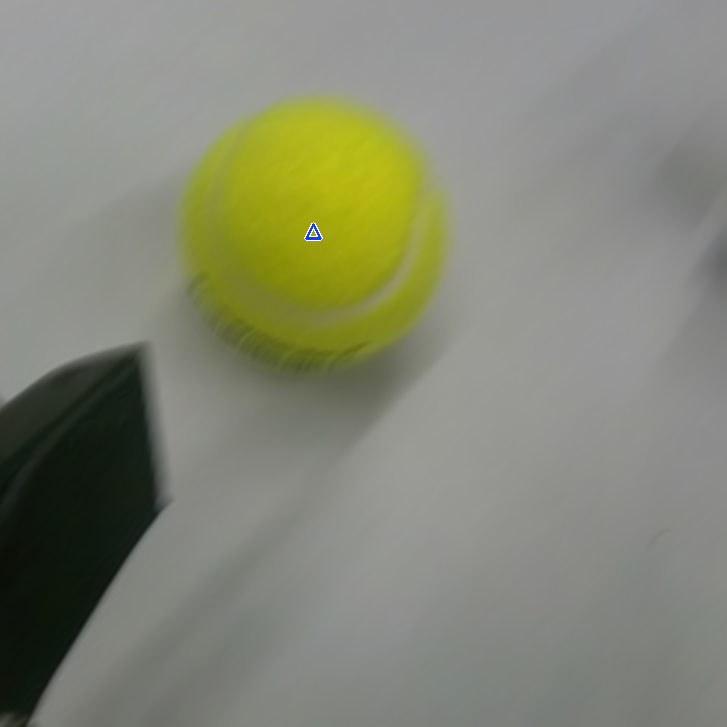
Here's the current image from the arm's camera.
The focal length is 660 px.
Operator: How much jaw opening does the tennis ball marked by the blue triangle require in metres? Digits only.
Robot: 0.061
